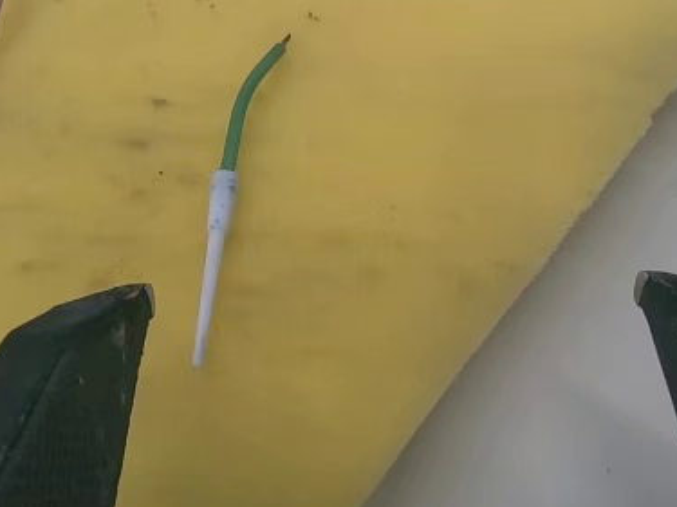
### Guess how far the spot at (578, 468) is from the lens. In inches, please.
5.2 inches

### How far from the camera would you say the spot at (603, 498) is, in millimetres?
129 millimetres

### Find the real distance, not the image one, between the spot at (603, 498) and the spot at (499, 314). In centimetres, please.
3.9 centimetres

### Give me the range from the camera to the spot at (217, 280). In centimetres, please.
14.4 centimetres

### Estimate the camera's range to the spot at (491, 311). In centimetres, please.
14.3 centimetres

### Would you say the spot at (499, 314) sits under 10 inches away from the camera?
yes

